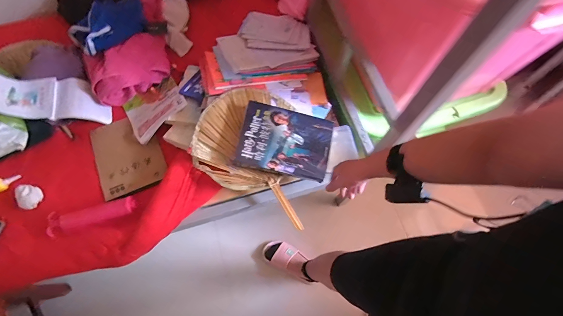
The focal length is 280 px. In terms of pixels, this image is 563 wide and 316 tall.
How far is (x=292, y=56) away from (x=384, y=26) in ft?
0.979

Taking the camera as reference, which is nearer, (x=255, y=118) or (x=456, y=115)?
(x=255, y=118)

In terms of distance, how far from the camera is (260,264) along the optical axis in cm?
114.9

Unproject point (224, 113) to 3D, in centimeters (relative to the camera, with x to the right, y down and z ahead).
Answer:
(-16.0, -12.3, 78.9)

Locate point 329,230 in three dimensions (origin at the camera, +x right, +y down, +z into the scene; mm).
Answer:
(194, 294, 1149)

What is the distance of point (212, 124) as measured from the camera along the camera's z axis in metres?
0.778

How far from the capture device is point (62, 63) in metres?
0.823

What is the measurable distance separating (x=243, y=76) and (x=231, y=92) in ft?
0.251

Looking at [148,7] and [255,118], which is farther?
[148,7]

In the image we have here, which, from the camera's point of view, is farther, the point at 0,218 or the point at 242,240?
the point at 242,240

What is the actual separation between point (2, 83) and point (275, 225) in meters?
0.966

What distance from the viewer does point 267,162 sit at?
74.3cm

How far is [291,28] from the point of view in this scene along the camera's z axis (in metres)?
0.971

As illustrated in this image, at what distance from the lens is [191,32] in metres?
0.965

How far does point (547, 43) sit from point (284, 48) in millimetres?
701

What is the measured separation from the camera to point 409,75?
0.793 meters

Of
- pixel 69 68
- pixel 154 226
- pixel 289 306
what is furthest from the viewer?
pixel 289 306

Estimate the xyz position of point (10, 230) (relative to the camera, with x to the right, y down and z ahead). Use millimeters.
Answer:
(-716, 192, 746)

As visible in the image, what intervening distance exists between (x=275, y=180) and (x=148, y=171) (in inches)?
14.23

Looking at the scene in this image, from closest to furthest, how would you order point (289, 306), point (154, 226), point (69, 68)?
point (154, 226)
point (69, 68)
point (289, 306)

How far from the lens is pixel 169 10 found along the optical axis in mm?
923

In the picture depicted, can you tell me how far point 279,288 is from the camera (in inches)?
44.35

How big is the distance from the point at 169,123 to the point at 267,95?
295mm
